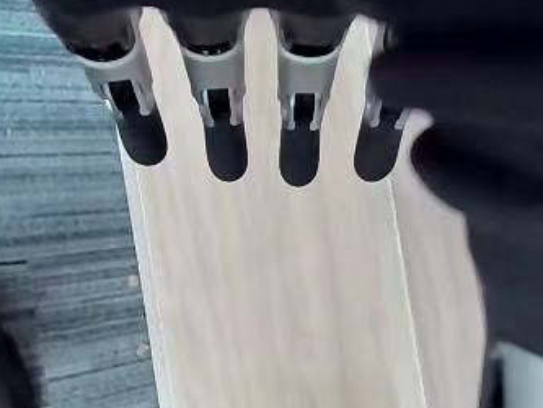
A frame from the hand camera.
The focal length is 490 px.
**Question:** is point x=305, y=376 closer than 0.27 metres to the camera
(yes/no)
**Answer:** No.

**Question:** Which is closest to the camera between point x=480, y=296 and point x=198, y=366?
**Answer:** Point x=480, y=296.

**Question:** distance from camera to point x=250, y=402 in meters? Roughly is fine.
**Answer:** Approx. 0.56 metres.

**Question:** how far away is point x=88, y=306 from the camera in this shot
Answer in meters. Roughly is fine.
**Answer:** Approx. 0.56 metres.

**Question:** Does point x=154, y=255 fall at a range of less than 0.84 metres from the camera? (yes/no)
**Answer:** Yes.

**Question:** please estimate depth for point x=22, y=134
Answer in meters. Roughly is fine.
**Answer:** Approx. 0.57 metres.

